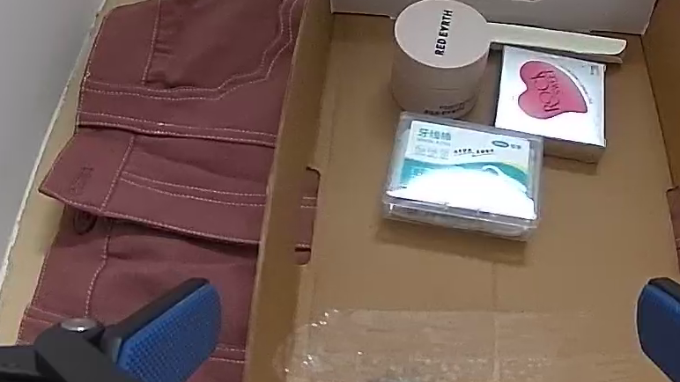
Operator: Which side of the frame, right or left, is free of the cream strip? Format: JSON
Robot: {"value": "left"}
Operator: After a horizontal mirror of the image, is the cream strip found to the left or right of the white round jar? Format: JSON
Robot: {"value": "left"}
